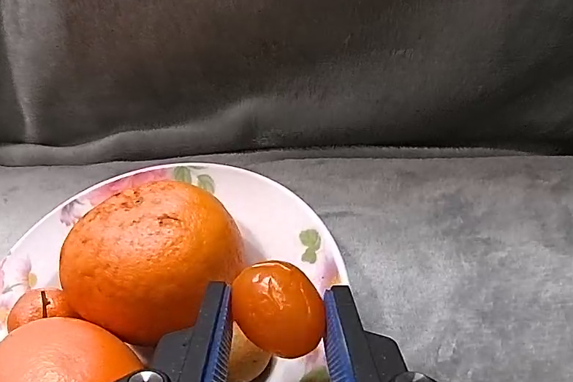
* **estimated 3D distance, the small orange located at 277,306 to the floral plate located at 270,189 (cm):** 9.0
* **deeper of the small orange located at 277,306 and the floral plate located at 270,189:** floral plate
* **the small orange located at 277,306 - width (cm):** 2.8
